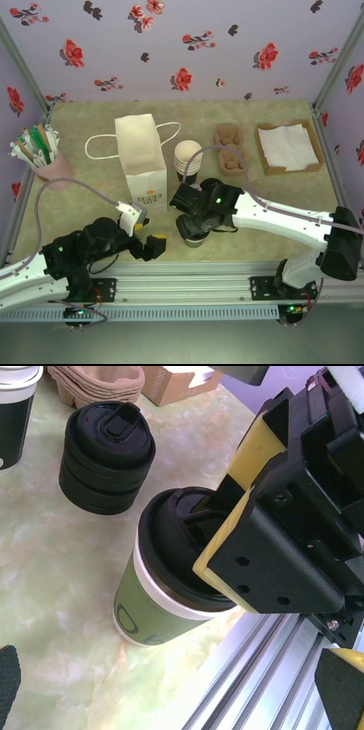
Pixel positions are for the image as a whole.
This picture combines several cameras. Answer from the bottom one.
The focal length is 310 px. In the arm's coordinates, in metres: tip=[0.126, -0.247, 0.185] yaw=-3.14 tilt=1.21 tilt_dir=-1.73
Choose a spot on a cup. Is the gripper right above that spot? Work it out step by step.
Cup: at (155, 594)
Where the gripper would land: (73, 722)
Gap right in the picture ≈ 0.021 m
Gap up in the picture ≈ 0.056 m
Picture right, in the arm's axes = (cos(yaw), sin(yaw)) = (cos(-3.14), sin(-3.14)) = (-1.000, -0.002)
Picture up, in the arm's axes = (-sin(yaw), cos(yaw)) = (0.002, -1.000)
Move = gap right × picture right + gap up × picture up = 0.021 × (-1.000, -0.002) + 0.056 × (0.002, -1.000) = (-0.021, -0.056) m
Goal = tip + move = (0.126, -0.247) + (-0.021, -0.056) = (0.105, -0.303) m
Length of the move = √((-0.021)² + (-0.056)²) = 0.060 m
Lined up (within 0.02 m)? 0.060 ≥ 0.02, so no
